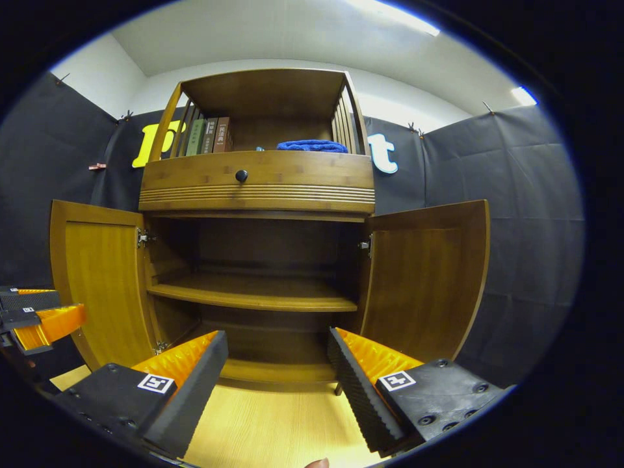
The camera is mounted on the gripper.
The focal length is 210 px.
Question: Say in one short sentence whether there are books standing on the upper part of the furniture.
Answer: Yes, several books are standing there.

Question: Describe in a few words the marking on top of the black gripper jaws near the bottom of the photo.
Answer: Black-and-white square tags

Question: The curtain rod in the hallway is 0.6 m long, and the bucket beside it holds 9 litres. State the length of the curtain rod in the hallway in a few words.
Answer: 0.6 m

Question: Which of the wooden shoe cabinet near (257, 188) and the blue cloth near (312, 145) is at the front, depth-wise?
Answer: The wooden shoe cabinet.

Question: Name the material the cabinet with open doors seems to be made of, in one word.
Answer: Wood

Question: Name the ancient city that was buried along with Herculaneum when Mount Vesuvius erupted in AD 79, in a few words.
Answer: Pompeii

